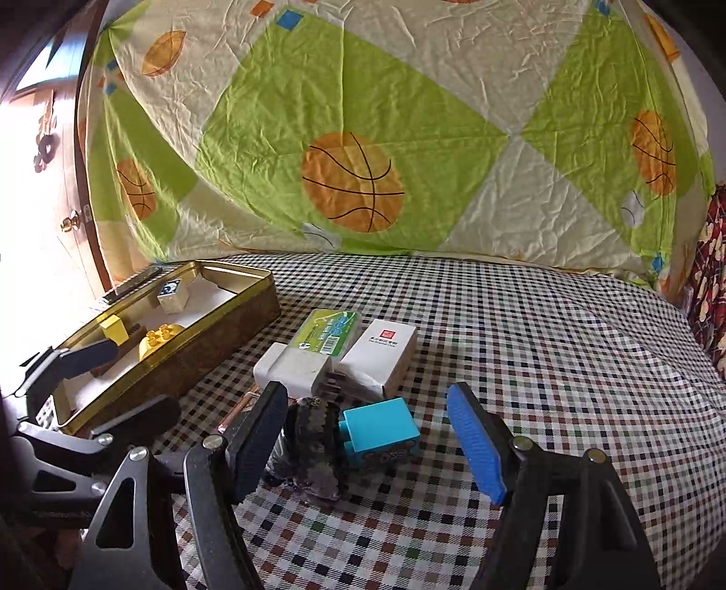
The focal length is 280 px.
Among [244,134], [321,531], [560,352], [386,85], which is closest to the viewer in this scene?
[321,531]

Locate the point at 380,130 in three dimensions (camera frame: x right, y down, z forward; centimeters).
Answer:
(1.9, -25.5, 33.2)

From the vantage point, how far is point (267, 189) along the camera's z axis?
1.342 ft

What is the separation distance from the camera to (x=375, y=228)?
0.413 m

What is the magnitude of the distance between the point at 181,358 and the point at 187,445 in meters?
0.079

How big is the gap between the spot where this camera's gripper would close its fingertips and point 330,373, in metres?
0.072

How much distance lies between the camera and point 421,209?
1.259 ft

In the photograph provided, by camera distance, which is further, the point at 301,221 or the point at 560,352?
the point at 301,221

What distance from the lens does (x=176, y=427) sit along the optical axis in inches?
6.94

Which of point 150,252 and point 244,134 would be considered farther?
point 150,252

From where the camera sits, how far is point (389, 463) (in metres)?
0.158

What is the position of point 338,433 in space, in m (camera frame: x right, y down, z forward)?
(-0.016, 0.071, 0.153)

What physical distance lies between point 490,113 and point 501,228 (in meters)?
0.177

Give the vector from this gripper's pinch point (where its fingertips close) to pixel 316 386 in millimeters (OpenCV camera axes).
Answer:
(-34, 13, 50)

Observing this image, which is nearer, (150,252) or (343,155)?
(343,155)

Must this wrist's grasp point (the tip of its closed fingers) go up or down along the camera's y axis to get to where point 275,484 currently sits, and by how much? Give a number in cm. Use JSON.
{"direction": "down", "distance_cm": 6.2}

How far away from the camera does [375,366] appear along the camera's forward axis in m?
0.203

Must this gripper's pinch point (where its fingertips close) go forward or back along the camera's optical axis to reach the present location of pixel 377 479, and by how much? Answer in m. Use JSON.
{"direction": "forward", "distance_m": 0.019}

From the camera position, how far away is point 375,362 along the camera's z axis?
0.206 metres

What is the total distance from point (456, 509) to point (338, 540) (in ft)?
0.226

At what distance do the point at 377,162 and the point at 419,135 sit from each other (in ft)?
0.244

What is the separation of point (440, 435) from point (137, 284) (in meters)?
0.624

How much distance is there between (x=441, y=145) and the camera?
1.079 ft

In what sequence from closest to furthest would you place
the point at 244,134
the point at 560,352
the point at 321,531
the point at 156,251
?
the point at 321,531, the point at 560,352, the point at 244,134, the point at 156,251

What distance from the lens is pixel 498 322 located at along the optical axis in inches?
11.20

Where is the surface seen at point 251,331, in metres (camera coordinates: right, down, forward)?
(-0.123, 0.020, 0.281)

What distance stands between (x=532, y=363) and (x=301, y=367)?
0.203 meters
